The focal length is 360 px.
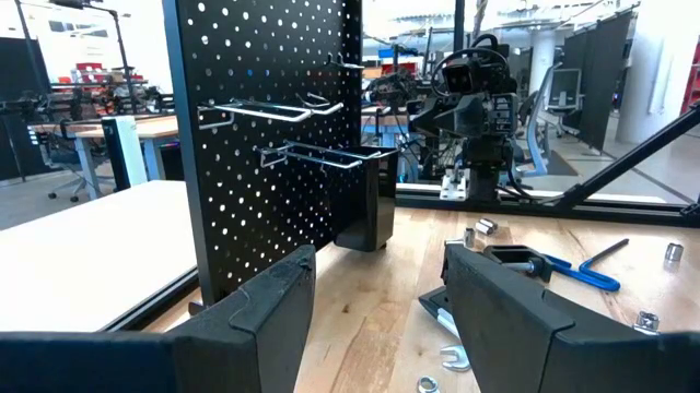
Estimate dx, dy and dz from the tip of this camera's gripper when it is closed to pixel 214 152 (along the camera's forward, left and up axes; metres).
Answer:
(0.212, 0.135, 0.062)

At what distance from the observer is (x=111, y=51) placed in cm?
389.3

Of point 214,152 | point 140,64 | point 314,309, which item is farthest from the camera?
point 140,64

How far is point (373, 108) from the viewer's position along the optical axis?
87.37 inches

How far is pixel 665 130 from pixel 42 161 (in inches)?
193.67

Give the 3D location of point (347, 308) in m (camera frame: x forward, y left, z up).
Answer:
(0.411, 0.006, -0.127)

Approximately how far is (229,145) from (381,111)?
1.937m

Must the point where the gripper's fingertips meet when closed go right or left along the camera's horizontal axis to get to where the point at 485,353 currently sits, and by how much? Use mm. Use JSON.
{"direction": "right", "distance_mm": 20}

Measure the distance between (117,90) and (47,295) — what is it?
157.05 inches

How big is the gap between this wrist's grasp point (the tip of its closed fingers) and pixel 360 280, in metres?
0.371

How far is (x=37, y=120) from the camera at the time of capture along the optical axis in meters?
3.341

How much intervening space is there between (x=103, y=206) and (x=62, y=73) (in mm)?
3905

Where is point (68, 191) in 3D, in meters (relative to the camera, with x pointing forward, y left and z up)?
(3.789, 3.069, 0.087)

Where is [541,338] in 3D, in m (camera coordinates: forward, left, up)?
(0.061, -0.033, -0.024)

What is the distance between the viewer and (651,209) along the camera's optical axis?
63.7 cm

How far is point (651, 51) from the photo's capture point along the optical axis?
14.144 ft

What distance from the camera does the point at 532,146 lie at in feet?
7.865

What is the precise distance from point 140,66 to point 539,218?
4643 millimetres

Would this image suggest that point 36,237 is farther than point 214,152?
Yes

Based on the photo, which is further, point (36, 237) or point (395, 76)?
point (395, 76)

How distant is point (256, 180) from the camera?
0.379m

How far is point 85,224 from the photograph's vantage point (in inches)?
28.19

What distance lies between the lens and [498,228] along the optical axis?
0.621 m

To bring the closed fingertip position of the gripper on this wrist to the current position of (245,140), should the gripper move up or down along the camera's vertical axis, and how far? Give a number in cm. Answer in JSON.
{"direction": "up", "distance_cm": 7.9}

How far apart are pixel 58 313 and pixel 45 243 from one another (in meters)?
0.288

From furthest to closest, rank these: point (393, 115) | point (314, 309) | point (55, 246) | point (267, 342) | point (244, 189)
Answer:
point (393, 115), point (55, 246), point (314, 309), point (244, 189), point (267, 342)

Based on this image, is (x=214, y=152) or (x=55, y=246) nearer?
(x=214, y=152)
